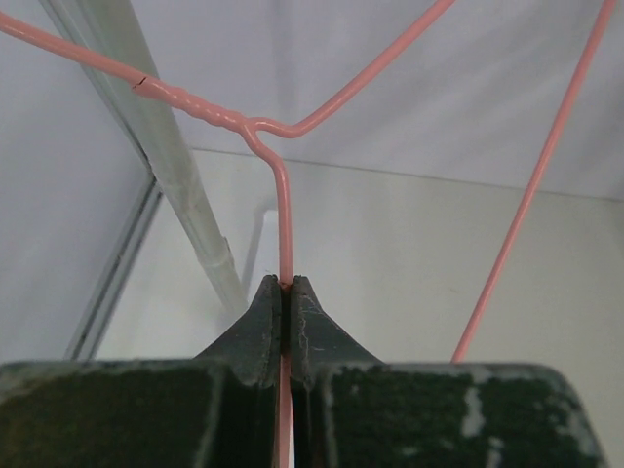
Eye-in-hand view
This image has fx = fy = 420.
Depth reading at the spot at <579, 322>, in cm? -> around 53.3 cm
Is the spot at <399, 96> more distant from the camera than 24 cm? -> yes
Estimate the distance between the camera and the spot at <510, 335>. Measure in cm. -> around 53.0 cm
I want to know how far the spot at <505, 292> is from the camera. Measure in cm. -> around 55.7 cm
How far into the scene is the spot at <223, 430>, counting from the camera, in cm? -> around 3.8 cm
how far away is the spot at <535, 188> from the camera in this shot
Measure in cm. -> around 59.5 cm
